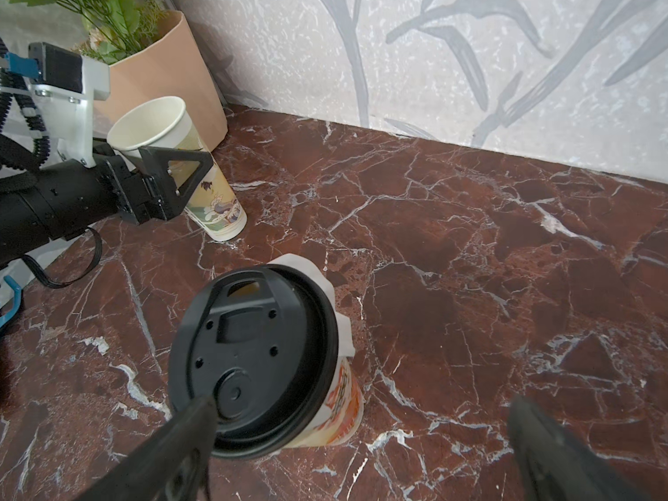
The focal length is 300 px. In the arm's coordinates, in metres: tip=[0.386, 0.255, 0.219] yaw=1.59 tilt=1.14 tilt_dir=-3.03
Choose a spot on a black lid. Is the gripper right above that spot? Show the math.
Black lid: at (255, 342)
Going straight down, the gripper lands at: (407, 461)
Error right in the image ≈ -0.056 m
Error up in the image ≈ 0.032 m
Image right, in the arm's axes = (cos(yaw), sin(yaw)) = (cos(1.59), sin(1.59)) = (-0.019, 1.000)
Image up, in the arm's axes = (-sin(yaw), cos(yaw)) = (-1.000, -0.019)
Move = error right * image right + error up * image up = -0.056 * (-0.019, 1.000) + 0.032 * (-1.000, -0.019) = (-0.031, -0.057) m
Goal = tip + move = (0.386, 0.255) + (-0.031, -0.057) = (0.355, 0.198) m
Distance to move = sqrt((-0.031)^2 + (-0.057)^2) = 0.065 m
Lined up (within 0.02 m)? 0.065 >= 0.02, so no
